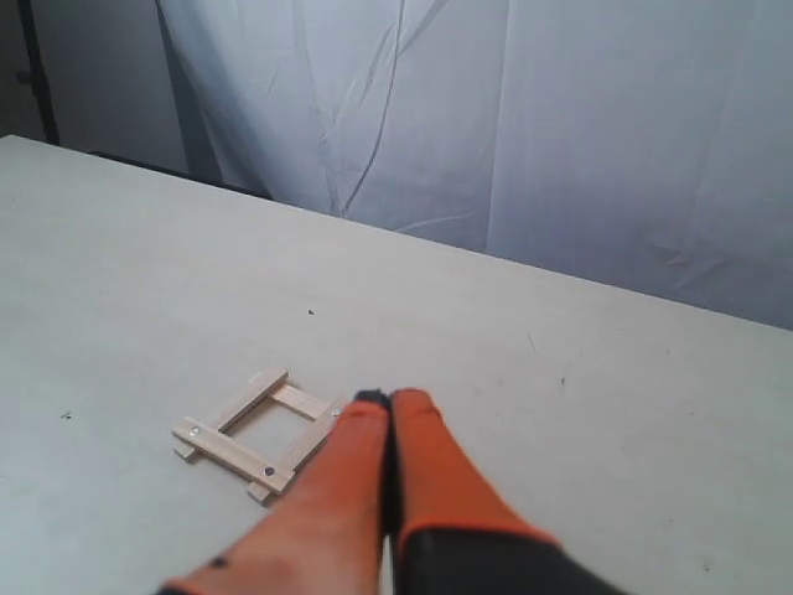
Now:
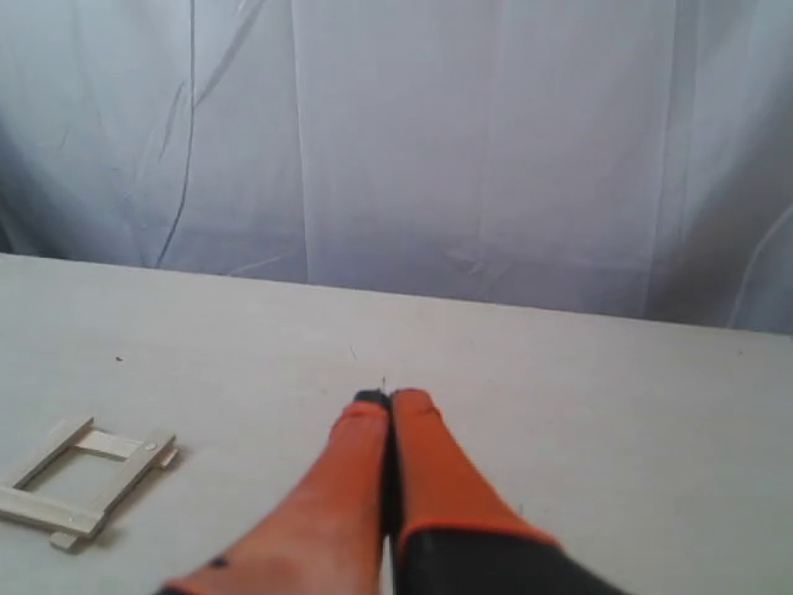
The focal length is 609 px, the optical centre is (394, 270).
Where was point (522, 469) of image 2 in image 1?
[712, 518]
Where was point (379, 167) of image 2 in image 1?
[585, 137]
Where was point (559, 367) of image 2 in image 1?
[769, 400]
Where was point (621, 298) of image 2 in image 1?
out of view
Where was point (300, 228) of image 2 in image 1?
[487, 190]
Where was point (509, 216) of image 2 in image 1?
[732, 207]
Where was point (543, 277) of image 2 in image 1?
[760, 279]
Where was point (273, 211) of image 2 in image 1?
[462, 169]
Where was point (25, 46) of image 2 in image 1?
out of view
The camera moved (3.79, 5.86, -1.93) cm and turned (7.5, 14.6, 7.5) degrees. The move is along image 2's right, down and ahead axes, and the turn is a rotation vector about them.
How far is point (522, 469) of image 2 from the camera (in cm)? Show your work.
Same point in image 1: (712, 518)
Lens distortion: small
Corrected for the turn = (712, 518) rotated by (-7.5, -14.6, -7.5) degrees = (579, 553)
Shift in y = 553 − 469 = 84 px
Pixels from centre = 553 − 270 = 283 px
Depth = (focal length × move down − pixels from centre × move ahead) / shift = (609 × 5.86 − 283 × (-1.93)) / 84 = (3568.74 − (-546.19)) / 84 = 4114.93 / 84 = 49.0 cm
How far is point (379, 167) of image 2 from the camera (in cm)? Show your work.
Same point in image 1: (585, 137)
Lens distortion: small
Corrected for the turn = (585, 137) rotated by (-7.5, -14.6, -7.5) degrees = (409, 210)
Shift in y = 210 − 167 = 43 px
Pixels from centre = 210 − 270 = -60 px
Depth = (focal length × move down − pixels from centre × move ahead) / shift = (609 × 5.86 − (-60) × (-1.93)) / 43 = (3568.74 − 115.8) / 43 = 3452.94 / 43 = 80.3 cm
